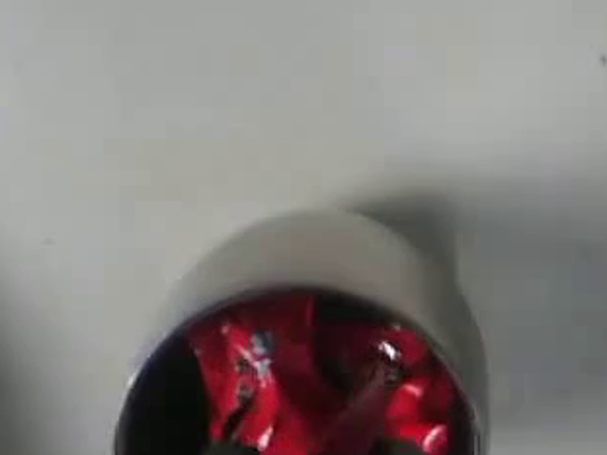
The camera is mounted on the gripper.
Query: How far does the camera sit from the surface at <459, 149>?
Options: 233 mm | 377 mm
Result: 233 mm
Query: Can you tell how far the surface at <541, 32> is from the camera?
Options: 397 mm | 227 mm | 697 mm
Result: 227 mm
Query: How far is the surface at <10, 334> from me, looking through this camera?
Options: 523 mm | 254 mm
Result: 254 mm
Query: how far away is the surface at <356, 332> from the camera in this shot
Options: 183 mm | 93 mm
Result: 183 mm
